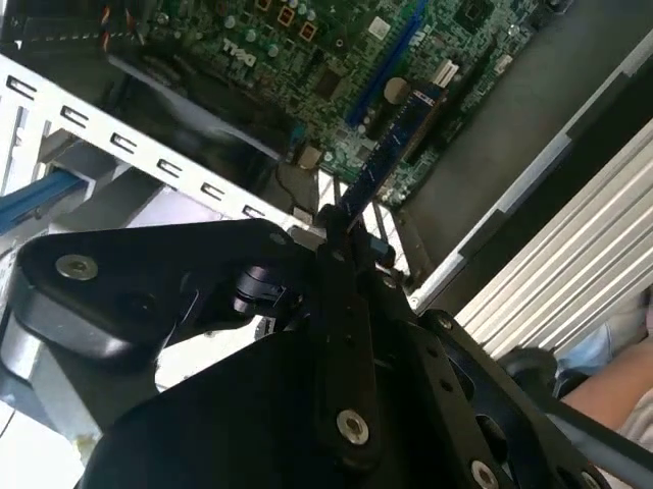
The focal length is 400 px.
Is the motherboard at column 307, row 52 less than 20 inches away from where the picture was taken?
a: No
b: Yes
b
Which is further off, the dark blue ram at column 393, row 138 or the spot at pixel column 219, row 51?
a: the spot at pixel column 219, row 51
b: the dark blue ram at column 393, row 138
a
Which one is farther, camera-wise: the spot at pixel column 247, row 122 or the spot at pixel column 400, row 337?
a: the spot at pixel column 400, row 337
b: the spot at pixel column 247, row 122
b
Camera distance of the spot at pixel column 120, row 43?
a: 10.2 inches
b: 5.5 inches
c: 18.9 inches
a
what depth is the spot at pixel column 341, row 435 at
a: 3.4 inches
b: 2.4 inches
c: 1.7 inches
b
